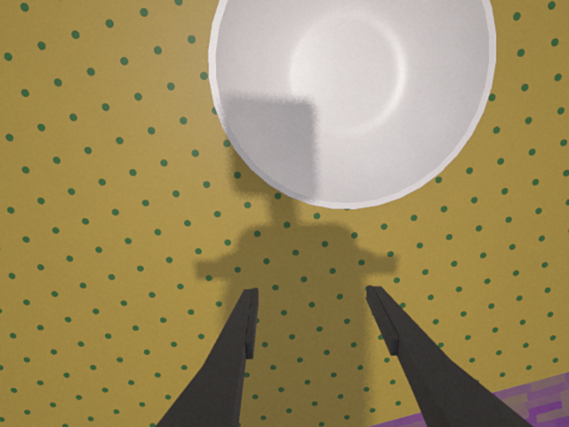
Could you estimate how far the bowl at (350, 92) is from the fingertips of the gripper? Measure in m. Approximately 0.114m
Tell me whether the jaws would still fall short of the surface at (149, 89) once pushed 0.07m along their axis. Yes
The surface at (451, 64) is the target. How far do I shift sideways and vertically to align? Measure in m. Right: 0.071m; up: 0.078m
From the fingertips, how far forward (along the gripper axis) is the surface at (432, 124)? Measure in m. Approximately 0.077m
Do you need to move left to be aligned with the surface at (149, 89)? Yes
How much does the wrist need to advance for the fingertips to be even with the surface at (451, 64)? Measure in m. Approximately 0.077m
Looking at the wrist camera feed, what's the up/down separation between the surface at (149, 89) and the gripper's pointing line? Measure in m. Up: 0.067m
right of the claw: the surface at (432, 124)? Yes
